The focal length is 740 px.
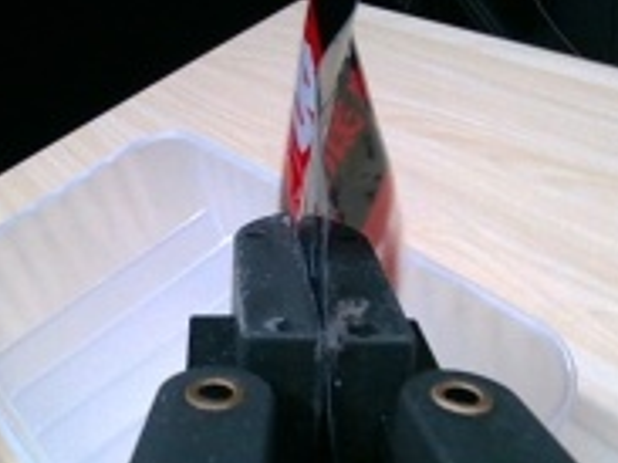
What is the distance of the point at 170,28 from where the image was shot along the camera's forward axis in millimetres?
1103

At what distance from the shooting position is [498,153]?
446 millimetres

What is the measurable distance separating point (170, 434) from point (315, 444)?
0.02m

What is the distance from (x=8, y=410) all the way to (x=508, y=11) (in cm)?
138.3

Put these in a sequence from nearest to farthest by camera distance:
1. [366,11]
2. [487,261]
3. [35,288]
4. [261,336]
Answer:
[261,336], [35,288], [487,261], [366,11]

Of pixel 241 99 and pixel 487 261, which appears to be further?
pixel 241 99

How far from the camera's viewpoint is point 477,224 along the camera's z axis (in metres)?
0.40

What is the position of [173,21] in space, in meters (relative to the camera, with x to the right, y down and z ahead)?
(-0.209, -0.322, 1.105)

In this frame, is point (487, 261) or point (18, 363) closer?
point (18, 363)

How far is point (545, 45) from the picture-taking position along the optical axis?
4.897 ft

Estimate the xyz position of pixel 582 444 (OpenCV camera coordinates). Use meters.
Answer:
(0.104, 0.082, 0.299)

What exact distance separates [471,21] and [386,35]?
972mm

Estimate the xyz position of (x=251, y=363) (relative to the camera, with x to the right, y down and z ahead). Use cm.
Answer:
(-0.6, 1.4, 7.8)

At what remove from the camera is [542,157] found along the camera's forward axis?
0.44 metres

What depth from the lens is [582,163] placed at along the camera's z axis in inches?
16.73

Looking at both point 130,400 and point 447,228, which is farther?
point 447,228

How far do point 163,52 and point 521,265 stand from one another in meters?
0.86

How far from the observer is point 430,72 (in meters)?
0.53

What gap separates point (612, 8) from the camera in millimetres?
1396

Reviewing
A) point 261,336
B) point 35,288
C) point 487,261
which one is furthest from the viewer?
point 487,261

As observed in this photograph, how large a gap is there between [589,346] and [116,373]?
0.677 ft

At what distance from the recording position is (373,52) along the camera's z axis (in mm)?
573

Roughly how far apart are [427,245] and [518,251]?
0.04m
